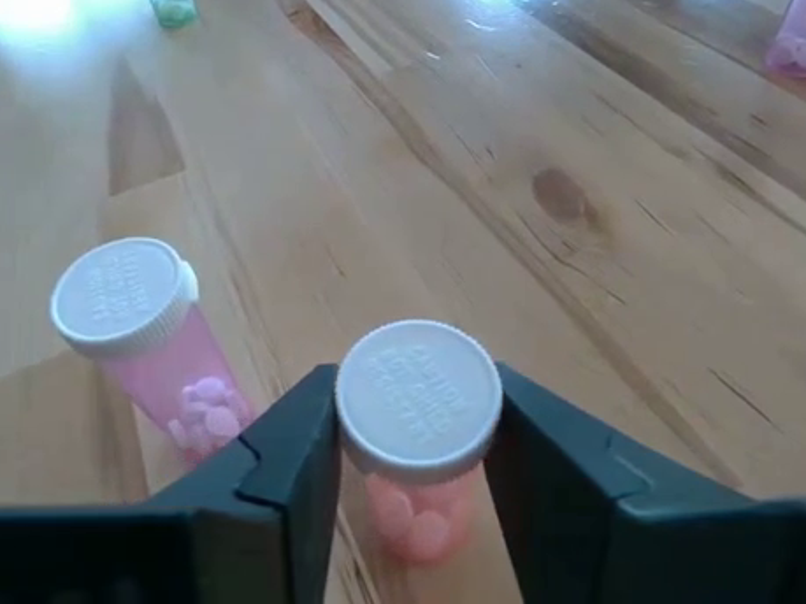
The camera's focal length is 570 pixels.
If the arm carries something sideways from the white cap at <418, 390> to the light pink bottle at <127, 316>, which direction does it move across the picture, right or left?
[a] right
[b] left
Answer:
[b] left
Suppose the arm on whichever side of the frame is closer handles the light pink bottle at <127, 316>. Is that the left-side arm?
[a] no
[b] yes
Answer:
[b] yes
